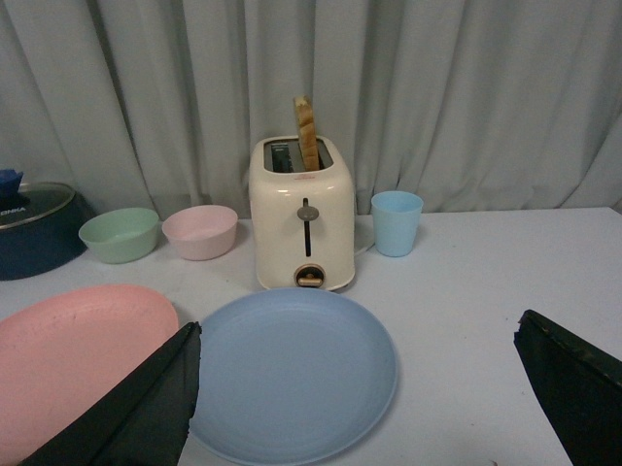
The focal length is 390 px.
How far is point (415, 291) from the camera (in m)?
0.530
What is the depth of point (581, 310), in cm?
49.2
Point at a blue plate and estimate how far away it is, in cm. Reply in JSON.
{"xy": [298, 369], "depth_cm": 41.3}
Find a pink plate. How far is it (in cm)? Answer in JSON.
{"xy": [72, 345], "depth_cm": 44.7}
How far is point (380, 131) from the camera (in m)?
0.629
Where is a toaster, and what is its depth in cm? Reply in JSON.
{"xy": [301, 209], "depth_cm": 43.7}
